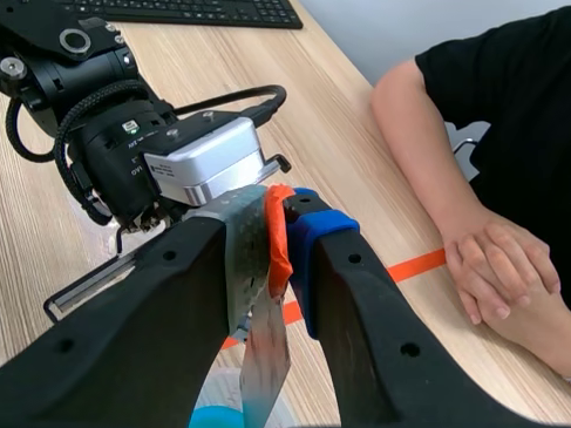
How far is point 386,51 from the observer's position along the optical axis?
2.995ft

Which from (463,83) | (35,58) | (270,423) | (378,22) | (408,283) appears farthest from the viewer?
(378,22)

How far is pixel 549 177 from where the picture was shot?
0.571 m

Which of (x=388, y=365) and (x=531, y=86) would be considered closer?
(x=388, y=365)

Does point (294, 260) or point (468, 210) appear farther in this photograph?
point (468, 210)

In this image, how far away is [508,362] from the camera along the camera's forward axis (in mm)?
478

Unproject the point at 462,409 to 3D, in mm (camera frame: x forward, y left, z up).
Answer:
(57, -22, -25)

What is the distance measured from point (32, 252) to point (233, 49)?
0.438 m

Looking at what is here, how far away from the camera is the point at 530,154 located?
58.1 centimetres

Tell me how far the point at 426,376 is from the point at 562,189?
0.607m

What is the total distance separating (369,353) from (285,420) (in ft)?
1.161

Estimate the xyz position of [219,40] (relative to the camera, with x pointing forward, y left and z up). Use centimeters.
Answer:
(72.4, 10.4, 27.6)

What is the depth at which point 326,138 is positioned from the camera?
638 mm

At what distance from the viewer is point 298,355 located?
42.7 cm

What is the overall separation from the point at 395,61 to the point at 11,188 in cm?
73.4

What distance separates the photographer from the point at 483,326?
500 mm

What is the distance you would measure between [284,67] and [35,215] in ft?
1.415

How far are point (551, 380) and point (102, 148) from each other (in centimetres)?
49.4

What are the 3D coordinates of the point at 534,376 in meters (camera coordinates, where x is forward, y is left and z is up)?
(0.474, -0.265, -0.174)

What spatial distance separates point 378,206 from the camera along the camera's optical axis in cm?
57.8

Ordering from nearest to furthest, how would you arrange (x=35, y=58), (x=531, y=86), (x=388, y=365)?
(x=388, y=365) < (x=35, y=58) < (x=531, y=86)

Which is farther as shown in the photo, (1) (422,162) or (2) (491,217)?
(1) (422,162)

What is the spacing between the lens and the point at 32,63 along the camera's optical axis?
24.9 centimetres
